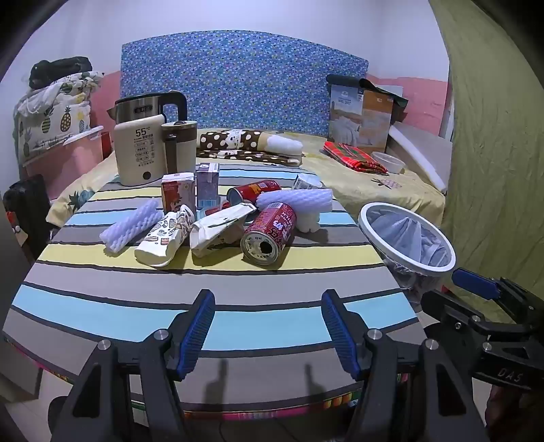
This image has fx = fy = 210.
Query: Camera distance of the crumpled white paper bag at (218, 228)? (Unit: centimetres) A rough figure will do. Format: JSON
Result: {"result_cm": 24}
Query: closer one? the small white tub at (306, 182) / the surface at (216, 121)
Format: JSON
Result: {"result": "small white tub at (306, 182)"}
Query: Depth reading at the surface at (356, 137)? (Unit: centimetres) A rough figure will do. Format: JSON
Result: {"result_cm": 119}
